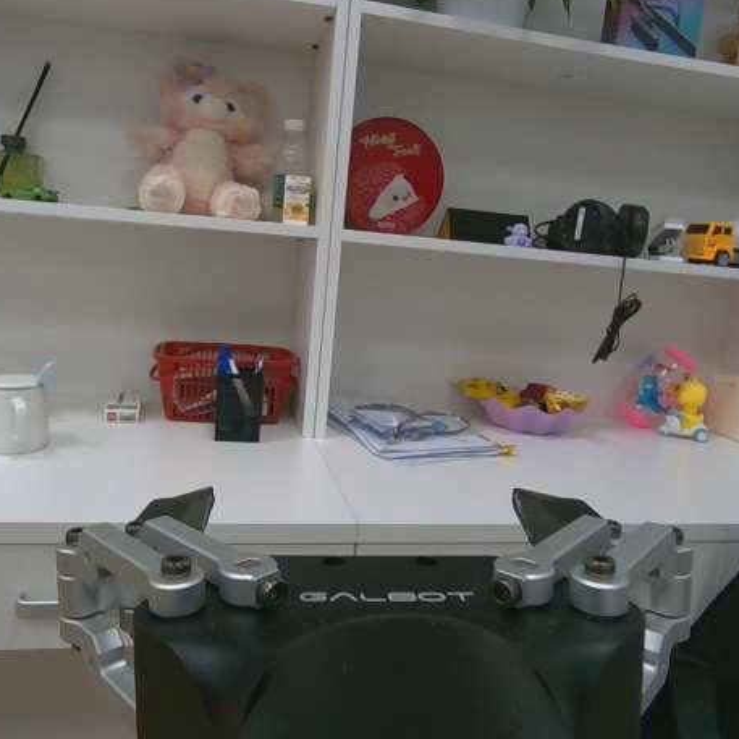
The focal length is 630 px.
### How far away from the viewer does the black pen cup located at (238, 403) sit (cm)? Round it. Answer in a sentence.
The black pen cup located at (238, 403) is at a depth of 99cm.

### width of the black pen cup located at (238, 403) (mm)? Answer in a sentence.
The physical width of the black pen cup located at (238, 403) comes out to 70mm.

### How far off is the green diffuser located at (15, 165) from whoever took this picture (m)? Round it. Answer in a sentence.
The green diffuser located at (15, 165) sits 1.08m from the camera.

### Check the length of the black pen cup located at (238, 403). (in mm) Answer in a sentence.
The maximum extent of the black pen cup located at (238, 403) is roughly 116mm.

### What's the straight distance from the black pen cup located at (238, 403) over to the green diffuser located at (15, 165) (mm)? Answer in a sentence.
The direct distance between the black pen cup located at (238, 403) and the green diffuser located at (15, 165) works out to 574mm.

